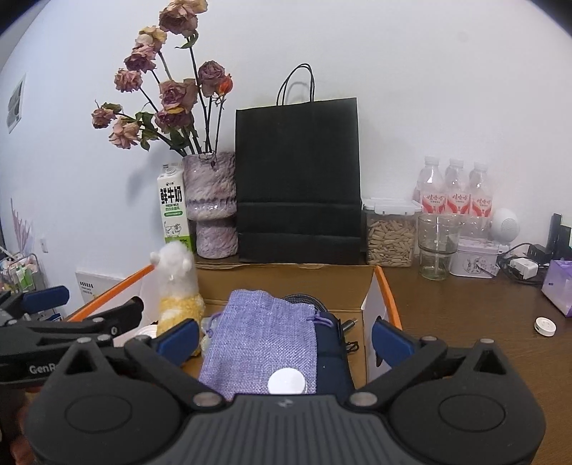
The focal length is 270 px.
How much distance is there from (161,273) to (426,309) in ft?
1.196

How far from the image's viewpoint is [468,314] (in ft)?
1.061

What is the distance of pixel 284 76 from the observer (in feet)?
1.712

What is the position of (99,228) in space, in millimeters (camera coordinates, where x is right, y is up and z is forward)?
(-734, 116, 854)

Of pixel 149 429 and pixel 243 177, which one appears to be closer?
pixel 149 429

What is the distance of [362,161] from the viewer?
1.810 ft

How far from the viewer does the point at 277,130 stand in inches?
18.78

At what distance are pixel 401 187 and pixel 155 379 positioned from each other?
60.2cm

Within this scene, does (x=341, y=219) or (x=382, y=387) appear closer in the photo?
(x=382, y=387)

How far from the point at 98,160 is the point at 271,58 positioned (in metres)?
0.708

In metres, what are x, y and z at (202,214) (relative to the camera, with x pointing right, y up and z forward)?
(-0.184, 0.095, 0.555)

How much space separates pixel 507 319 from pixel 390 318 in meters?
0.249

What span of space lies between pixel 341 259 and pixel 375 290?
8.24 inches

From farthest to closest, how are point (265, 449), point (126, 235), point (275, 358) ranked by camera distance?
point (126, 235) > point (275, 358) > point (265, 449)

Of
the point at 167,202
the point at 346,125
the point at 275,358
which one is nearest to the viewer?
the point at 275,358

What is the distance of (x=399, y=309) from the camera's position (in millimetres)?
362

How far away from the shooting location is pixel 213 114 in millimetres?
549

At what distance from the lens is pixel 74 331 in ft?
0.335

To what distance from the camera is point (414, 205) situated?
47.2 cm

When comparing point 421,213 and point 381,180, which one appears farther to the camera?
point 381,180

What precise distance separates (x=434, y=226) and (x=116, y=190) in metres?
0.951

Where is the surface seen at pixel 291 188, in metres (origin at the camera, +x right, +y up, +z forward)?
(0.009, 0.135, 0.507)

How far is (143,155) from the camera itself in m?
0.696
